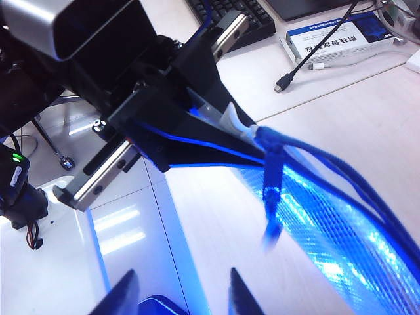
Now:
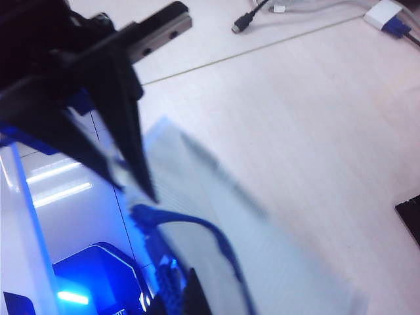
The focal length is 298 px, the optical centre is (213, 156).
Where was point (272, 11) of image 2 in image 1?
[311, 69]
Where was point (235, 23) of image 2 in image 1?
[277, 84]
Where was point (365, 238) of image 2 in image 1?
out of view
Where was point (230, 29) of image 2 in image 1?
[273, 89]
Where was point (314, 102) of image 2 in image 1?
[362, 151]
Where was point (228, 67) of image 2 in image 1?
[273, 124]
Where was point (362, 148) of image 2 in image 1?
out of view
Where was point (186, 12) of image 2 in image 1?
moved
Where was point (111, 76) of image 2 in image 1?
moved
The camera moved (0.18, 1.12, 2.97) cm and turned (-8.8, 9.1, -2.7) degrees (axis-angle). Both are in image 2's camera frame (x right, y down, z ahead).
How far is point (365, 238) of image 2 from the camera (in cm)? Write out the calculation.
Same point in image 1: out of view, so can't triangulate
Depth by eye: about 39.1 cm
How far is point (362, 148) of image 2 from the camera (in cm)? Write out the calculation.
Same point in image 1: out of view, so can't triangulate
Depth by eye: about 44.6 cm
